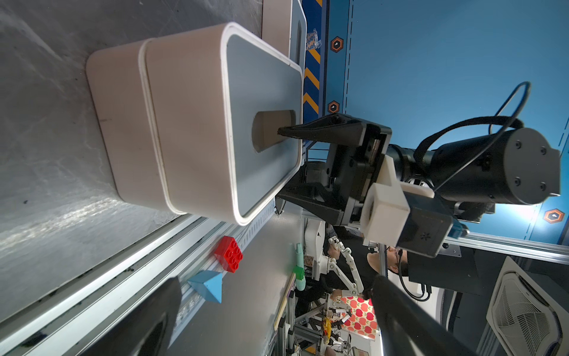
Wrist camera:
Q: lateral offset of the grey-lidded tissue box at pixel x=190, y=123 from the end effector's fingertips. (Unit: metres) Round it. Answer in JSON. Count right as positive.
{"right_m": -0.06}
find the forward offset of the grey-lidded tissue box at pixel x=190, y=123 from the fingertips along the gripper's pointing direction
(Unit: metres) Round it. Answer in JSON.
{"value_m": 0.06}
